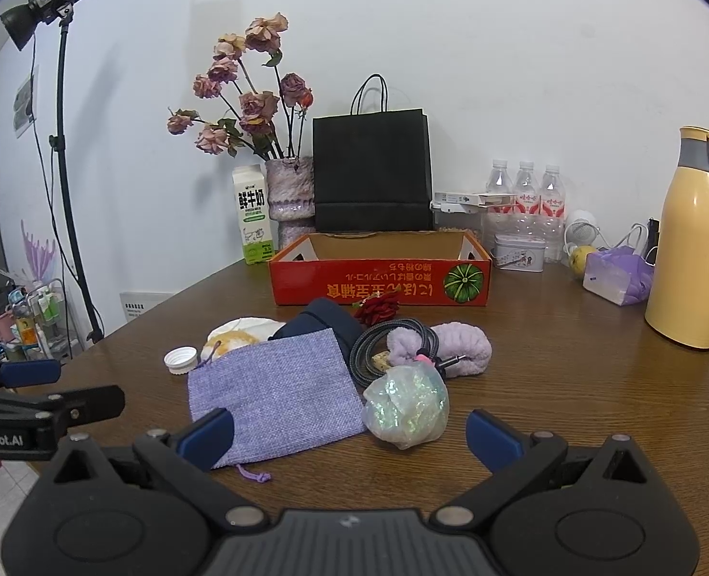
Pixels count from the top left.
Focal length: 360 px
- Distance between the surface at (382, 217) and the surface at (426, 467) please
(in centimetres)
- 59.5 cm
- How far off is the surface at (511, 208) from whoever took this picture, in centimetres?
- 71.2 cm
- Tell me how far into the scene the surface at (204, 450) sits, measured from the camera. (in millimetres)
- 96 mm
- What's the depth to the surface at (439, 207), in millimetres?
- 708 mm
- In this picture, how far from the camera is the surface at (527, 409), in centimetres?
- 28.0 cm
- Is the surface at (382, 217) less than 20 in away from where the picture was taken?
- No
